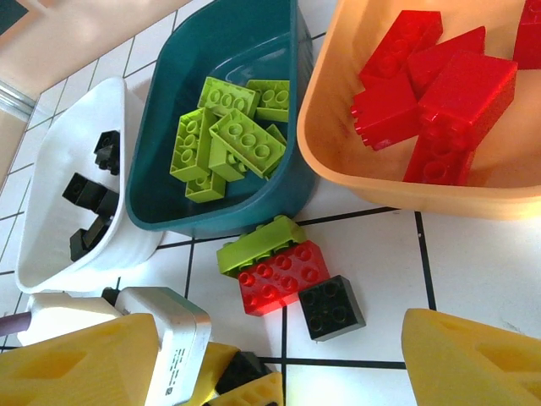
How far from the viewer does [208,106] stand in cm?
32.9

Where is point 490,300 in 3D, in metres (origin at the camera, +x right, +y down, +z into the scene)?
(0.123, 0.053, 0.185)

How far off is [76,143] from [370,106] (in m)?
0.41

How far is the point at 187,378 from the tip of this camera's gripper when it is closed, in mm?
84

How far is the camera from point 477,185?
0.682 feet

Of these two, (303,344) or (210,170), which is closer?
(303,344)

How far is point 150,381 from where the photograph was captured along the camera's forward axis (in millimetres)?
90

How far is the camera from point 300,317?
0.24m

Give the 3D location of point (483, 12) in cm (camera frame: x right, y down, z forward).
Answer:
(16.1, -14.6, 24.8)

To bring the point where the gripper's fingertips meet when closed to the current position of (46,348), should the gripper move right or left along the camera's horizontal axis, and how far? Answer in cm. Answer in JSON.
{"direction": "left", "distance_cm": 5.0}

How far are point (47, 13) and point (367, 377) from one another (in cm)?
69.6

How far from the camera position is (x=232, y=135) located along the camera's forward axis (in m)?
0.28

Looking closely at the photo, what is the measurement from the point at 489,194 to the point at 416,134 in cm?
10.5

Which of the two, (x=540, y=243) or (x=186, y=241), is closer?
(x=540, y=243)

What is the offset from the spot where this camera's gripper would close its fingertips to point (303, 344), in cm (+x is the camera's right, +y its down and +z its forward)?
(2.1, 6.1, 13.6)

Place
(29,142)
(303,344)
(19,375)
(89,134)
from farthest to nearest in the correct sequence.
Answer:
(29,142) > (89,134) > (303,344) > (19,375)

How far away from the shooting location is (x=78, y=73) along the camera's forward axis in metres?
0.65

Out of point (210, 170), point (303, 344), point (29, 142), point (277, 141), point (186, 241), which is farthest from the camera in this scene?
point (29, 142)

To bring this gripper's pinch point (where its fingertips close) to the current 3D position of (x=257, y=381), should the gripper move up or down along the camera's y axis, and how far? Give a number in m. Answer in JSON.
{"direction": "down", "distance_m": 0.072}

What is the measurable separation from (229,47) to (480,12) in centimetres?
24.1

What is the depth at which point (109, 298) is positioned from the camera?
14.7cm

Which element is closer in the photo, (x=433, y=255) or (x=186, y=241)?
(x=433, y=255)

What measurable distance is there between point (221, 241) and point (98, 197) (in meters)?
0.17

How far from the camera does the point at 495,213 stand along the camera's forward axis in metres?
0.18

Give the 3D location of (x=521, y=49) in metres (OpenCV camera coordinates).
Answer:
(0.156, -0.097, 0.205)

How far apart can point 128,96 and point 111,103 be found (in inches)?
3.12

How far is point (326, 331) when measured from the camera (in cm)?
20.4
